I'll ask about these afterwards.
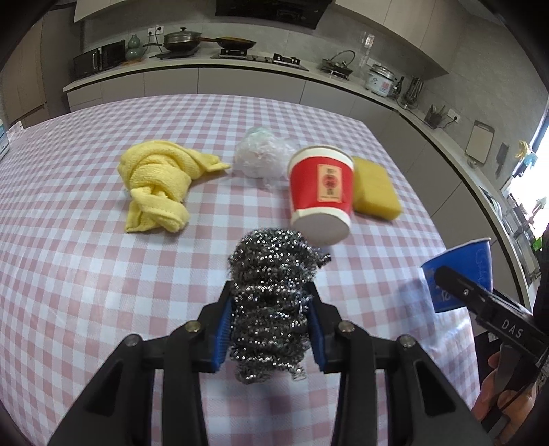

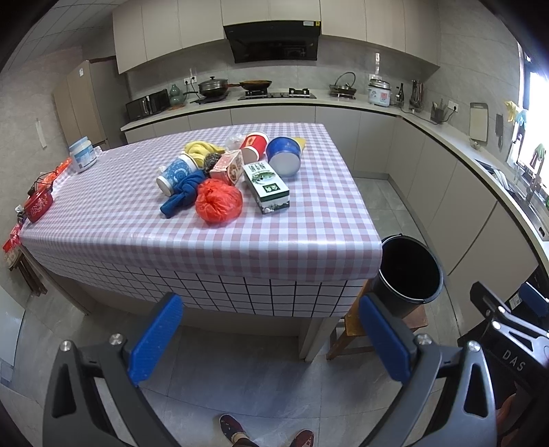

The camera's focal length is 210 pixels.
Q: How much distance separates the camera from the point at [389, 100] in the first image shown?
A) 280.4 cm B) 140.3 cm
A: B
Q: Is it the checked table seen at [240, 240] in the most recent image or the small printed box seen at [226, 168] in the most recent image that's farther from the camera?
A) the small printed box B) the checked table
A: A
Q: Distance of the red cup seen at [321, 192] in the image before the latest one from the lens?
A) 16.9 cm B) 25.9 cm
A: A
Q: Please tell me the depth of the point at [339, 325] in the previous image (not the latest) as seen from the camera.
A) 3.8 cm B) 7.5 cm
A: B
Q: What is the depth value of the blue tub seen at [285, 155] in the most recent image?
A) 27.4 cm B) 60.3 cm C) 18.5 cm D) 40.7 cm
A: D
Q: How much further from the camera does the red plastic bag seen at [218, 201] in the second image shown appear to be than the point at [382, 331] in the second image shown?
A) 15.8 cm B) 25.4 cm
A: B
